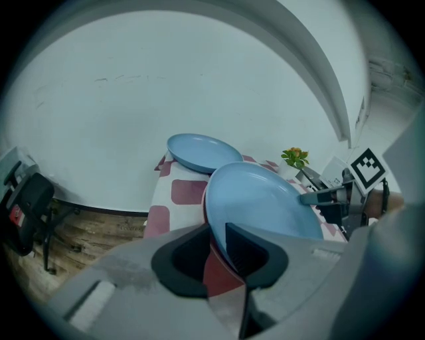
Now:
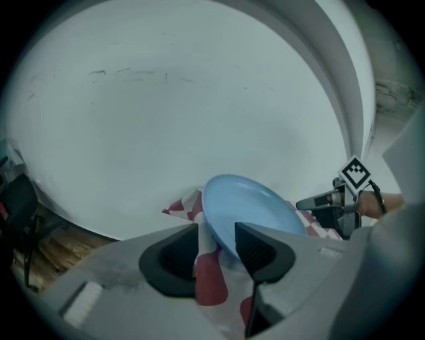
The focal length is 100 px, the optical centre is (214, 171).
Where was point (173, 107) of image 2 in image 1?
[155, 97]
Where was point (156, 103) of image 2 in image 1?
[144, 96]
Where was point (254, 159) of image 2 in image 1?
[218, 126]
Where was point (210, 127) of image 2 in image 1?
[180, 105]
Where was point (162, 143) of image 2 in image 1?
[151, 121]
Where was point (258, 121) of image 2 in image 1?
[216, 96]
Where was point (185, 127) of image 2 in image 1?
[164, 108]
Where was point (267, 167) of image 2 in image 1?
[233, 131]
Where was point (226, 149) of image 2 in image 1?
[194, 119]
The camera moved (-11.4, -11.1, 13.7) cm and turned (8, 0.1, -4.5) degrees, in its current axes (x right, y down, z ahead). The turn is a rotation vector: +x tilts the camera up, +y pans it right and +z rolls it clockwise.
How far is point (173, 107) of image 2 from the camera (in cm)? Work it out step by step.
Match in image 1: (155, 97)
Lens distortion: too large to triangulate
Depth by eye ≈ 22.9 cm
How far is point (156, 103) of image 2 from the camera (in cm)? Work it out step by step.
Match in image 1: (144, 96)
Lens distortion: too large to triangulate
Depth by eye ≈ 21.2 cm
